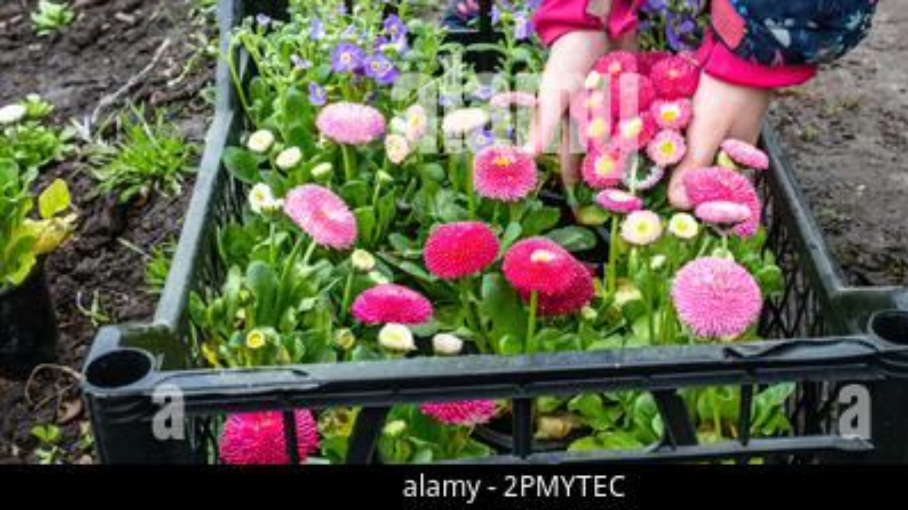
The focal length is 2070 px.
Query: Depth reading at the pink daisy flower @ 264,437? (in inches) Answer in a sentence.
Result: That's 41.1 inches.
Query: The point at 577,307 or the point at 591,380, farther from camera? Tell me briefly.
Result: The point at 577,307.
Query: How far does the point at 744,1 lie from the point of view of this shot? (in inches) Tell me briefly.
Result: Depth: 44.5 inches.
